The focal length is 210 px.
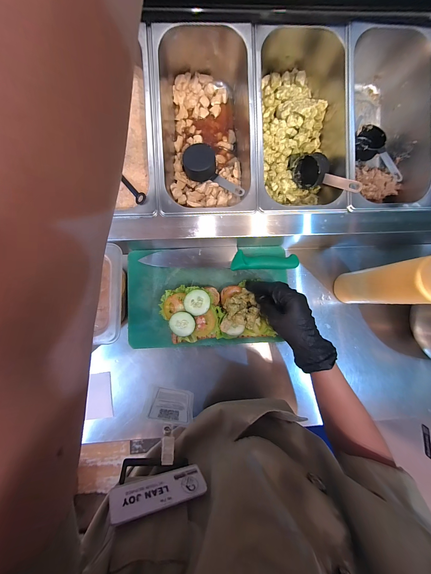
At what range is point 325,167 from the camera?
40.0 cm

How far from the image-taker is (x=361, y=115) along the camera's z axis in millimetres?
479

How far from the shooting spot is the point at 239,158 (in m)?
0.435

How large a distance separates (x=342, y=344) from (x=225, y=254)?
0.336 meters

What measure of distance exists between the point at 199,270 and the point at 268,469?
1.079 ft

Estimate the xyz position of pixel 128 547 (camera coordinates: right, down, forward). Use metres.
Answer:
(-0.058, 0.172, 0.141)

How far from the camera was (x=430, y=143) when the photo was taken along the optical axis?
396 mm

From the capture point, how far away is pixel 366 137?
469mm

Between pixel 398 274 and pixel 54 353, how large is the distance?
0.419 m

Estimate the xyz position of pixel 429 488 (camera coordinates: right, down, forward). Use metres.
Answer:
(0.552, 0.520, 0.552)

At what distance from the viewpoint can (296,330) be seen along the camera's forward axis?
32.6 cm

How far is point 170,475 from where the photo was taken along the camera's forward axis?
7.43 inches

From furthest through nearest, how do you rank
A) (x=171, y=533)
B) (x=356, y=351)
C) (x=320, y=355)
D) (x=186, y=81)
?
(x=356, y=351) > (x=186, y=81) > (x=320, y=355) > (x=171, y=533)

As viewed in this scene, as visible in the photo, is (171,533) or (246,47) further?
(246,47)

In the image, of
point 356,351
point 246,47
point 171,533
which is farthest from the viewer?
point 356,351

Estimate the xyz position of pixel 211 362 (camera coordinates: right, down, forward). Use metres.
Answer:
(-0.009, 0.165, 0.464)

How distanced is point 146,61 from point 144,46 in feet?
0.081

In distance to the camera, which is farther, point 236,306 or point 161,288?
point 161,288

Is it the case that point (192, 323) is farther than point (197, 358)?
No

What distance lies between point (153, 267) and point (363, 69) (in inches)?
24.16

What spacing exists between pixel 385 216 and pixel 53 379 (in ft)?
1.706

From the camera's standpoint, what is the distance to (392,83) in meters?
0.439

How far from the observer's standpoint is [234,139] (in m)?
0.445
